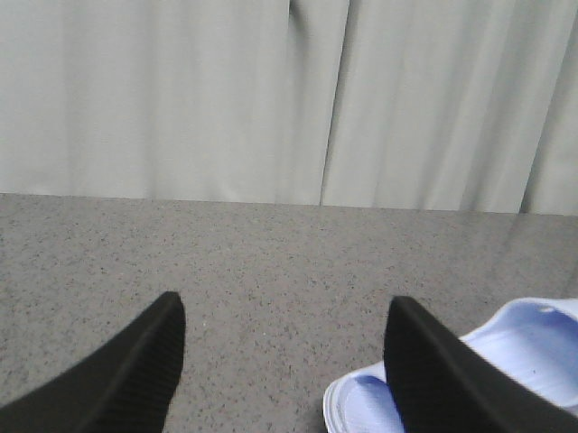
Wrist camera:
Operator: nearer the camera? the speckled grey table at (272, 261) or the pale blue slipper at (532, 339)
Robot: pale blue slipper
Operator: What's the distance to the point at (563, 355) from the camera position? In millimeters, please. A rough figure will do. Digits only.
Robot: 343
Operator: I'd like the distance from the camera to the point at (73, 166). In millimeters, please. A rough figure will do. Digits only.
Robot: 573
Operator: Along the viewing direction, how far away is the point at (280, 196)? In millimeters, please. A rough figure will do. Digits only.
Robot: 684
